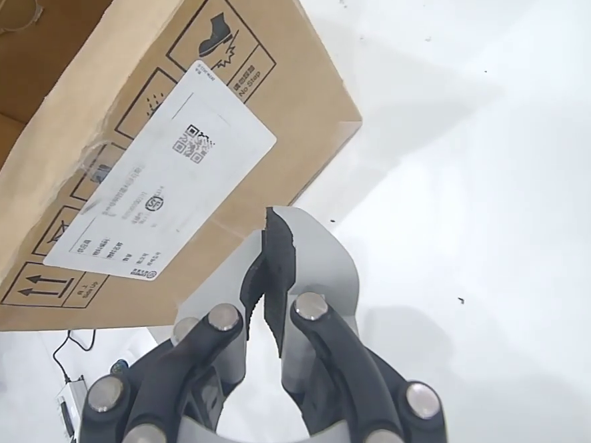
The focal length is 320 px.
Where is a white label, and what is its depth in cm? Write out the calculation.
Pixel: (202, 141)
Edge pixels: (95, 272), (238, 98)
Apparent size = sqrt((238 - 95)^2 + (272 - 98)^2) = 225 px
True size ≈ 12.5 cm
Distance from the camera = focal length * true size / apparent size = 320 * 12.5 / 225 = 17.8 cm
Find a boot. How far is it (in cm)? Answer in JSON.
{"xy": [220, 33], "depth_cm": 13.6}
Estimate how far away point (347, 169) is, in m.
0.239
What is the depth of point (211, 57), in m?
0.141
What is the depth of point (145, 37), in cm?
12.7
